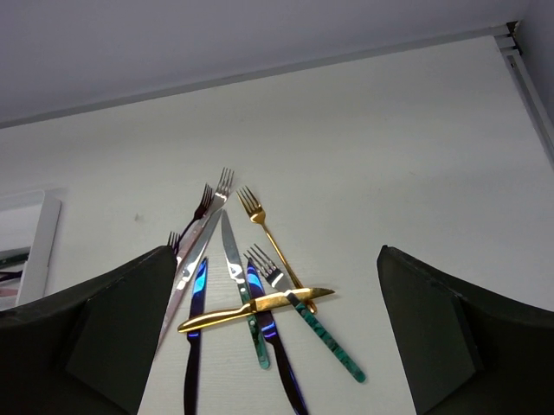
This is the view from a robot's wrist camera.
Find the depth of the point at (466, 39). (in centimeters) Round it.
In this image, the depth of the point at (466, 39) is roughly 58 centimeters.
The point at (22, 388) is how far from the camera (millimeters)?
The camera sees the point at (22, 388) at a depth of 64 millimeters.
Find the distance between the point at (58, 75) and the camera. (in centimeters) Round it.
The distance from the camera to the point at (58, 75) is 65 centimeters.
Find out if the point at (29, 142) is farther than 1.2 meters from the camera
no
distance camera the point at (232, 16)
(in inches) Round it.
From the lens, the point at (232, 16) is about 22 inches away.
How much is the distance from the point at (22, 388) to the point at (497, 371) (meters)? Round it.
The Euclidean distance from the point at (22, 388) to the point at (497, 371) measures 0.09 meters.
